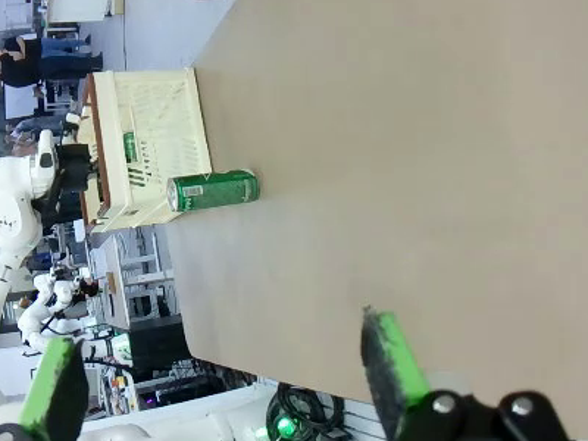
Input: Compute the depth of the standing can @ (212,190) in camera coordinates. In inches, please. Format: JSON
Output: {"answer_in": 27.6}
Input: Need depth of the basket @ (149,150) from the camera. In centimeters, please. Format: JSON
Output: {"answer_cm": 81.2}
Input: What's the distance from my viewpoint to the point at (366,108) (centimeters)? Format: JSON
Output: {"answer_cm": 49.3}
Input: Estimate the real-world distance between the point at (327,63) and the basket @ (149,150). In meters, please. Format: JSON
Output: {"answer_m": 0.379}
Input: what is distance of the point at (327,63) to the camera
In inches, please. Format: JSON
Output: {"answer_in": 21.4}
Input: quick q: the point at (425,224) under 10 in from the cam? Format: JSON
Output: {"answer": false}
